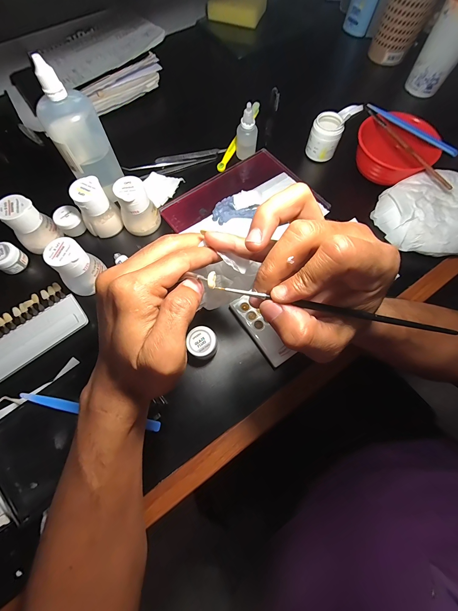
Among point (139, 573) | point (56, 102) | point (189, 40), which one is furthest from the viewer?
point (189, 40)

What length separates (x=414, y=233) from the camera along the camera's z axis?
33.3 centimetres

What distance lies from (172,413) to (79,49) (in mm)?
627

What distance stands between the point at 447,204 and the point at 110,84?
1.788 ft

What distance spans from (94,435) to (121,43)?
611 millimetres

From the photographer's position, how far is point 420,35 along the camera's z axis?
480mm

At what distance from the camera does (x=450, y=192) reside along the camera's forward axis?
33.9 centimetres

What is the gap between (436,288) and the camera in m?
0.331

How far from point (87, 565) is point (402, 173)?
0.511 meters

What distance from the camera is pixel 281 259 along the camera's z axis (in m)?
0.152

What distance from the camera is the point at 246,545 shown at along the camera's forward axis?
0.438 metres

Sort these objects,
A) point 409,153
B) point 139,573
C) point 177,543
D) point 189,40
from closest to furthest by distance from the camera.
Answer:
point 139,573 → point 409,153 → point 189,40 → point 177,543

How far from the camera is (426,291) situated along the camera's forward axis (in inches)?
12.97

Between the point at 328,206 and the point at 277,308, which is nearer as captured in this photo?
the point at 277,308

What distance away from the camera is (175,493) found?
0.826 feet

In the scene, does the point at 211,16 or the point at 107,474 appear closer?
the point at 107,474

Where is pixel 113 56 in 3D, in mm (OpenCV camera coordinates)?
(-194, -418, 434)

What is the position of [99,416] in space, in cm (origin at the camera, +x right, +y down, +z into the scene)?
(-8.9, 7.6, 17.7)

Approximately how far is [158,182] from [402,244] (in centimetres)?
35.4

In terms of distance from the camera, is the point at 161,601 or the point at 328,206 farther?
the point at 161,601

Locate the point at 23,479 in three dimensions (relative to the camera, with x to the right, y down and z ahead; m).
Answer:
(-0.188, 0.159, 0.237)

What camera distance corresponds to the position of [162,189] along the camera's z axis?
1.256 feet

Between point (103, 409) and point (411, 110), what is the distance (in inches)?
28.64
